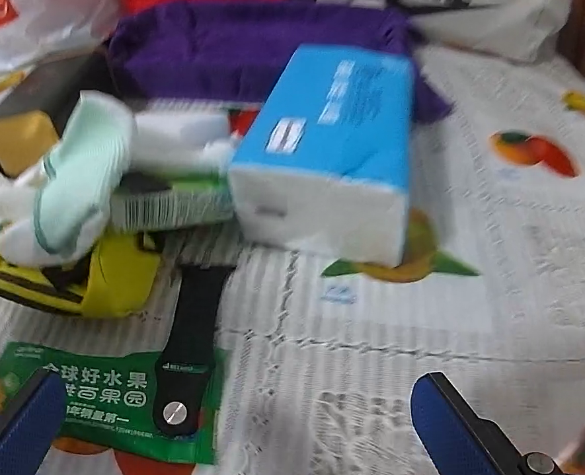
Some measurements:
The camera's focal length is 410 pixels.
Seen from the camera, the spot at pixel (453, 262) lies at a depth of 0.219 m.
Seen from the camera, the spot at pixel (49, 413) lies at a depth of 0.084 m.
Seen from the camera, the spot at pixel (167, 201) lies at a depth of 0.189 m.
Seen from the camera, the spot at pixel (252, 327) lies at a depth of 0.193 m.
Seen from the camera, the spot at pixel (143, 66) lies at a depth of 0.333 m.
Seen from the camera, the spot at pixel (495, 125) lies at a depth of 0.316 m.
